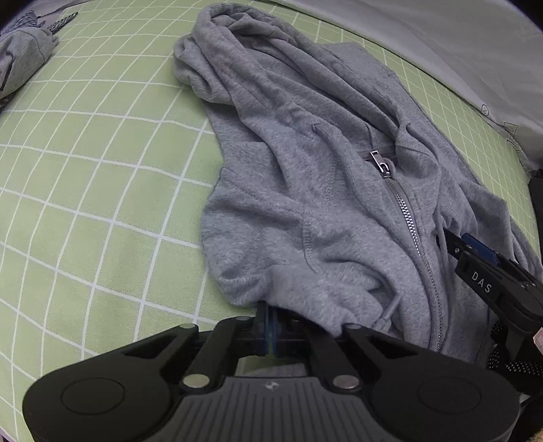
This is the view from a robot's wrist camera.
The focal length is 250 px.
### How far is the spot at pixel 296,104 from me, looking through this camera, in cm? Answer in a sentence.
The camera is 17.4cm from the spot at pixel 296,104.

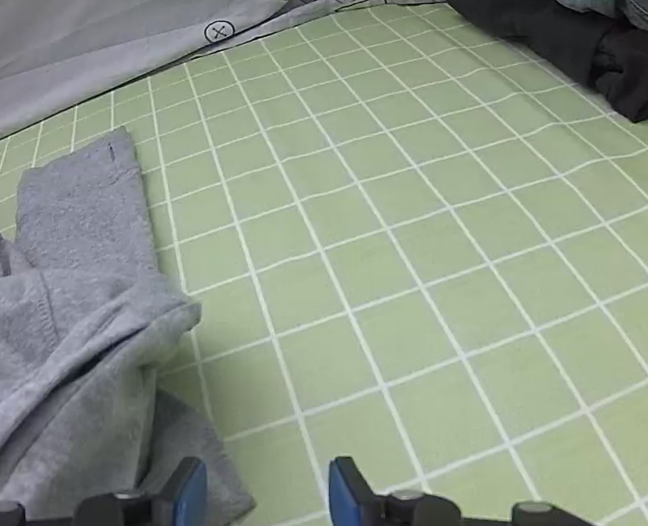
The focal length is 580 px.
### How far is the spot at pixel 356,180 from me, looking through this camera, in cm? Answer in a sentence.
The camera is 35.0cm from the spot at pixel 356,180.

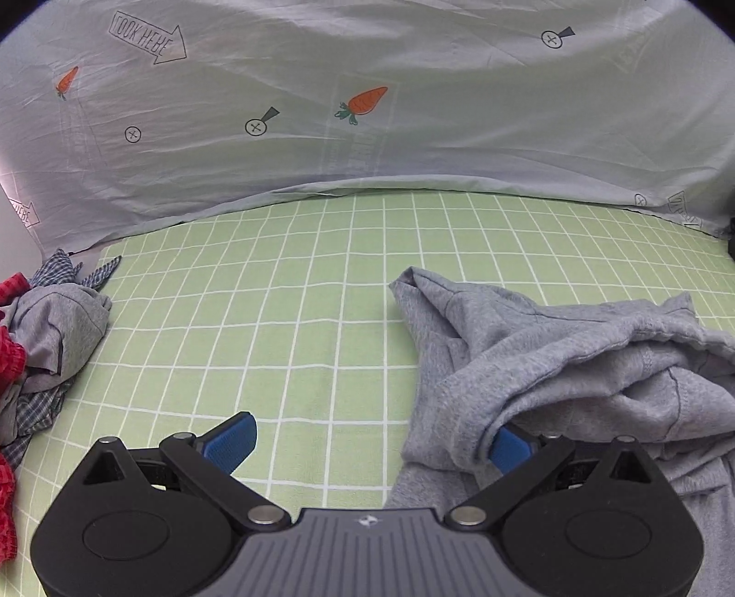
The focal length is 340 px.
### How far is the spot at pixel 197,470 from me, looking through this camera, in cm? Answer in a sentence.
The camera is 7.3cm from the spot at pixel 197,470.

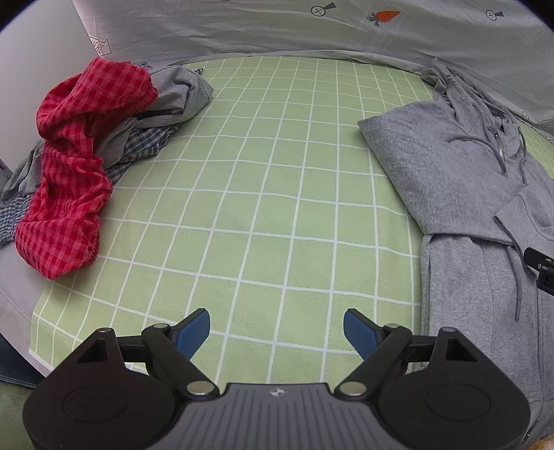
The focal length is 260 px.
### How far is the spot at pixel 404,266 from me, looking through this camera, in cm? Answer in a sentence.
The camera is 21.1cm from the spot at pixel 404,266.

